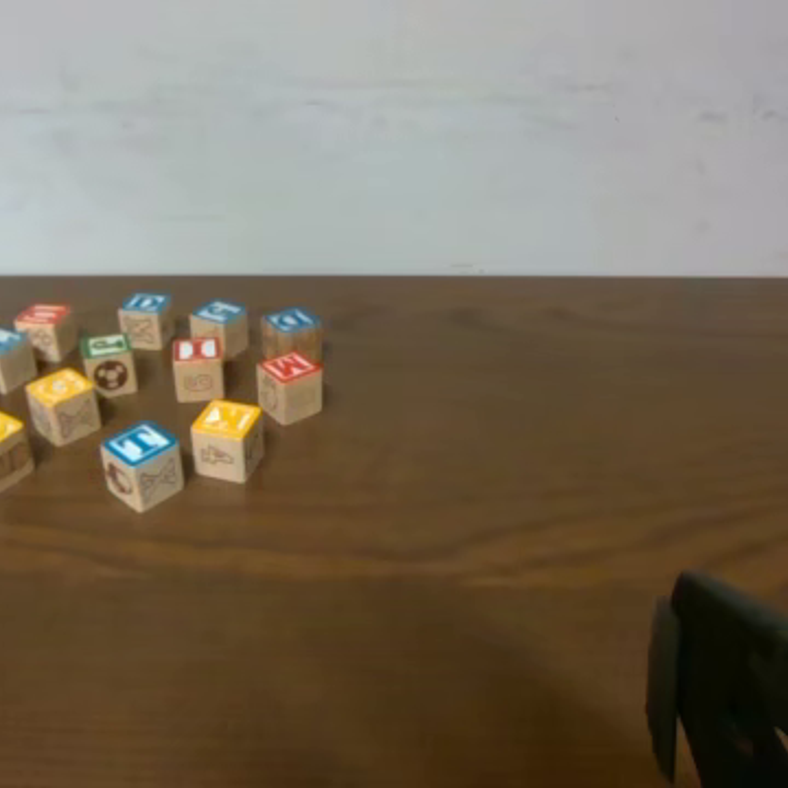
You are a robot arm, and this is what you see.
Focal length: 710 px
1. I'd like the distance from the camera to the cube at pixel <145, 478>.
(a) 24.9 in
(b) 13.9 in
(b) 13.9 in
2. how much to nudge the hand left or right for the cube at pixel <145, 478>
(a) left 2.9 in
(b) right 2.9 in
(a) left 2.9 in
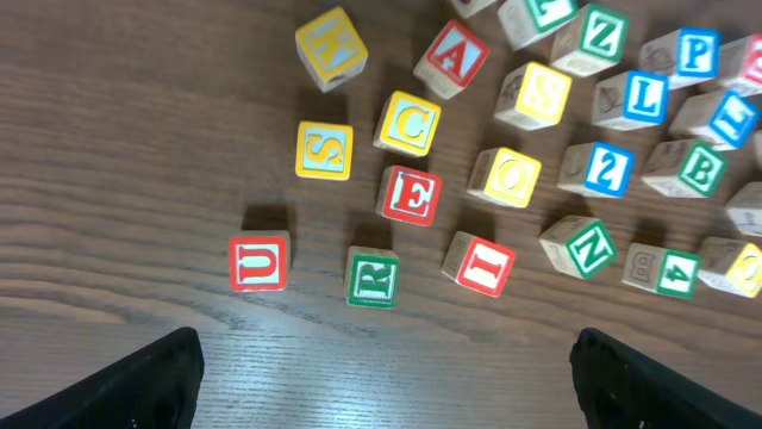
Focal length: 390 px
3. I'd like the distance from the camera to the yellow-framed cube at pixel <506, 172>.
(a) 58.3 in
(b) 31.4 in
(c) 9.1 in
(d) 16.9 in
(c) 9.1 in
4. how much to nudge the hand left or right for the yellow-framed cube at pixel <506, 172>
(a) left 2.9 in
(b) right 2.9 in
(b) right 2.9 in
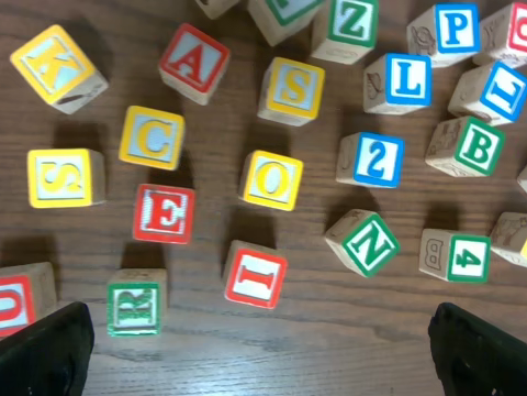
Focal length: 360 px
5. I'd like the distance from the camera to the yellow cube at pixel <154, 128>.
(a) 2.6 in
(b) 4.4 in
(c) 7.5 in
(c) 7.5 in
6. how much to nudge the hand left or right for the yellow cube at pixel <154, 128>
(a) right 2.2 in
(b) left 2.2 in
(b) left 2.2 in
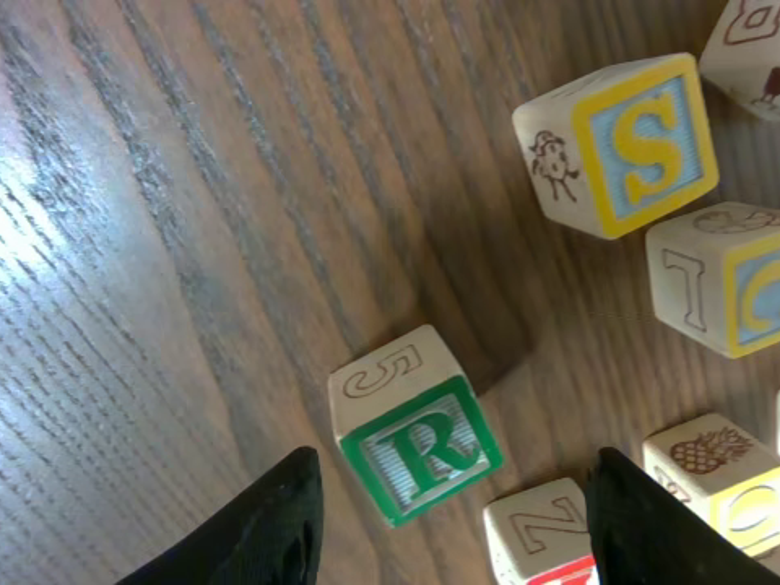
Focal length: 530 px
7. I'd like the distance from the camera to the cube at pixel <411, 431>.
(a) 4.4 in
(b) 8.8 in
(c) 2.2 in
(d) 17.6 in
(a) 4.4 in
8. how much to nudge the hand left or right for the cube at pixel <411, 431>
Left 0.3 in
